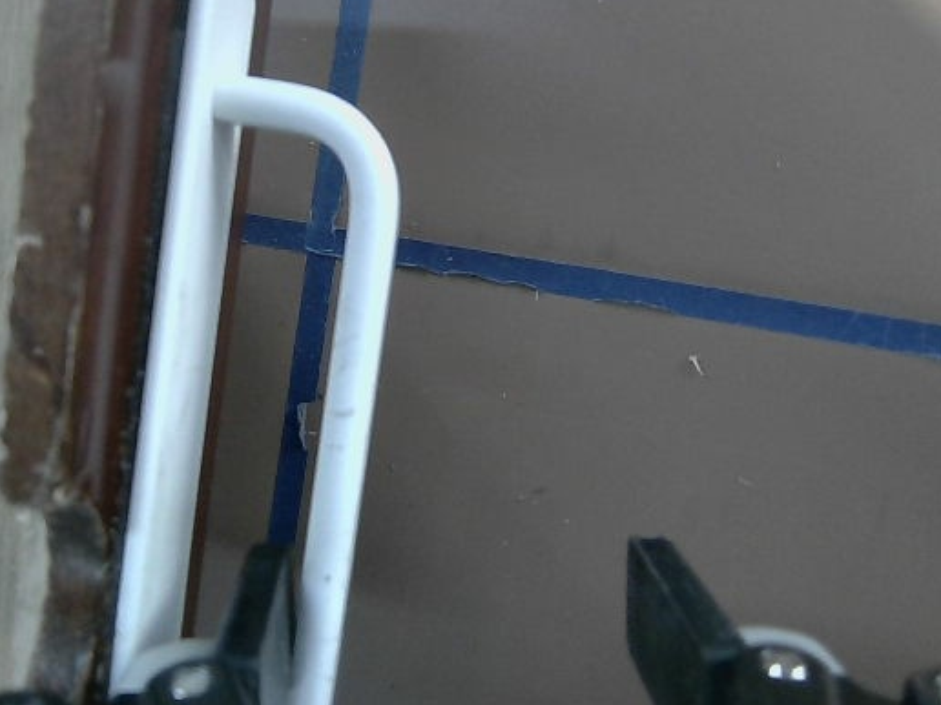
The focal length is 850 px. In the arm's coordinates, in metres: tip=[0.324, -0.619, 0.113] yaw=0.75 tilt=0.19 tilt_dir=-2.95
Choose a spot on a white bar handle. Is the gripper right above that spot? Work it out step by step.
White bar handle: pixel (358, 292)
Spot straight below the gripper: (495, 455)
Offset right in the picture ~ -0.011 m
Offset up in the picture ~ 0.056 m
Picture right, in the arm's axes = (cos(yaw), sin(yaw)) = (cos(0.75), sin(0.75)) = (0.732, 0.682)
Picture up, in the arm's axes = (-sin(yaw), cos(yaw)) = (-0.682, 0.732)
Move = offset right * picture right + offset up * picture up = -0.011 * (0.732, 0.682) + 0.056 * (-0.682, 0.732) = (-0.046, 0.033) m
Target = tip + move = (0.324, -0.619) + (-0.046, 0.033) = (0.278, -0.586) m
Length of the move = sqrt((-0.046)**2 + 0.033**2) = 0.057 m
Lined up (within 0.02 m)? 0.057 >= 0.02, so no
